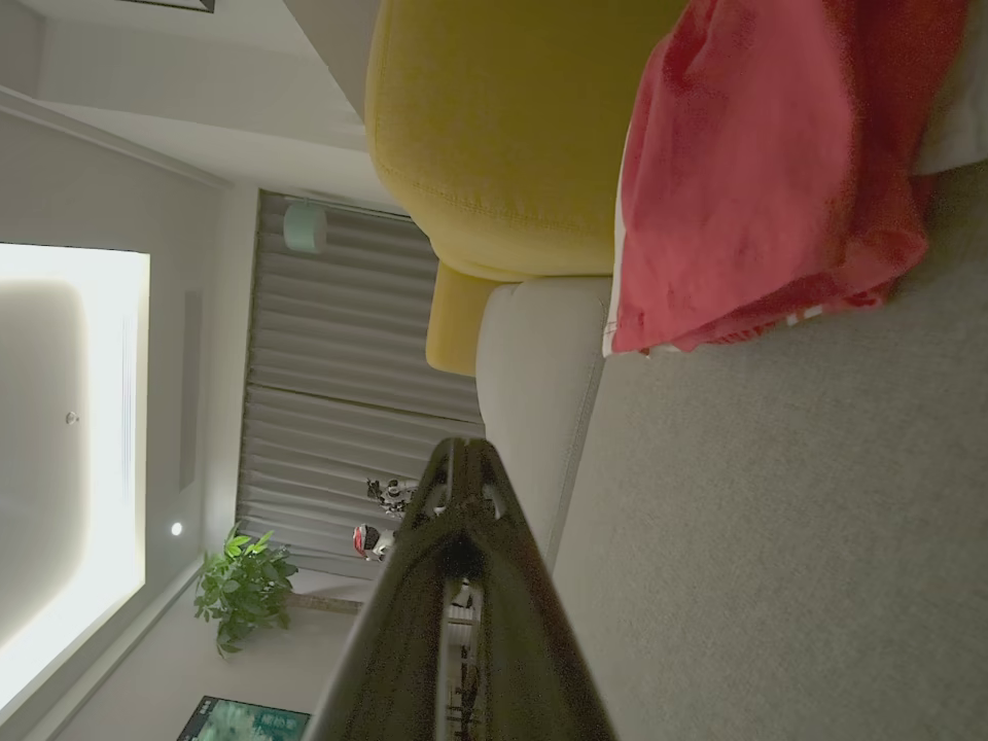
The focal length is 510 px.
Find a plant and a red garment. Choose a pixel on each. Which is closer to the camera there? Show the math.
Plant: at (245, 592), depth ≈ 343.1 cm
Red garment: at (757, 165), depth ≈ 16.6 cm
Comparison: 16.6 < 343.1
Closer to the camera: red garment
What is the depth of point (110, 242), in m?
2.680
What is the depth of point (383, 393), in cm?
398.3
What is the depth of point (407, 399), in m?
3.994
